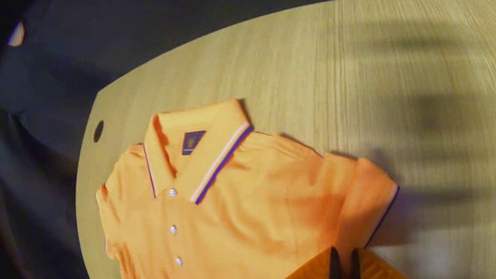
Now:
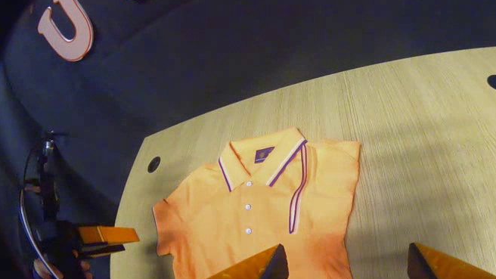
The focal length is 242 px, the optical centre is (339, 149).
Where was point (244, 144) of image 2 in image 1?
[172, 119]
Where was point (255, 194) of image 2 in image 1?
[180, 211]
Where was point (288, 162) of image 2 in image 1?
[221, 166]
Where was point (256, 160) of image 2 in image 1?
[184, 151]
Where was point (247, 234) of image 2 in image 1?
[179, 265]
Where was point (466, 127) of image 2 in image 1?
out of view
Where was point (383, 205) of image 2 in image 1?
hidden
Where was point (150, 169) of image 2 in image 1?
[95, 138]
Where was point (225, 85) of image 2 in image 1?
[161, 25]
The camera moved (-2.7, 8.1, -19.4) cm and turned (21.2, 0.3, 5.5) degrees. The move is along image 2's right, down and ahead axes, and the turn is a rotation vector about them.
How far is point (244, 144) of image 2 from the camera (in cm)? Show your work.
Same point in image 1: (172, 119)
Lens distortion: too large to triangulate
Estimated depth ≈ 43.7 cm
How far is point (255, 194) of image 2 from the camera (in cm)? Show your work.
Same point in image 1: (180, 211)
Lens distortion: too large to triangulate
Estimated depth ≈ 35.9 cm
